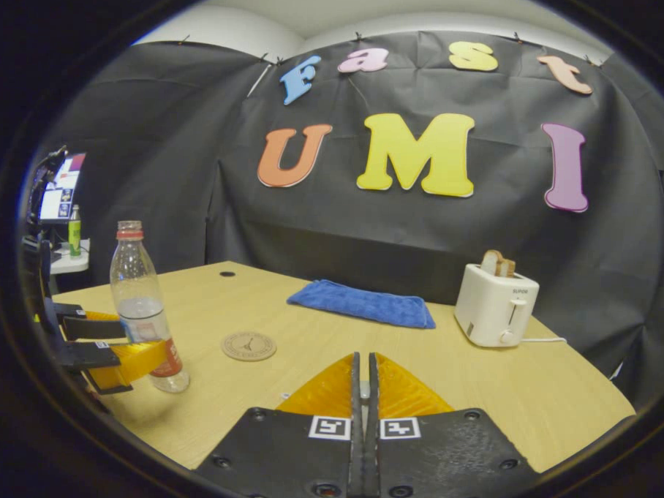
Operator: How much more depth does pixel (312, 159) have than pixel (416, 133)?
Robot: around 19.2 centimeters
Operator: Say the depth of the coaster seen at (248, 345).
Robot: around 34.7 centimeters
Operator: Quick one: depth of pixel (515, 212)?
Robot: around 46.4 centimeters
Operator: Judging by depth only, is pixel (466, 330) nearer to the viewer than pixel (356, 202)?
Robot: yes
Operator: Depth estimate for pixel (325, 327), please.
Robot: around 46.4 centimeters
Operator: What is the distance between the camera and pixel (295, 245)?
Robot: around 80.9 centimeters
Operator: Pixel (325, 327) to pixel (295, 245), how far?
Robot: around 41.4 centimeters
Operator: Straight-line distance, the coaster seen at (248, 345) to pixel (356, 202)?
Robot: around 55.3 centimeters
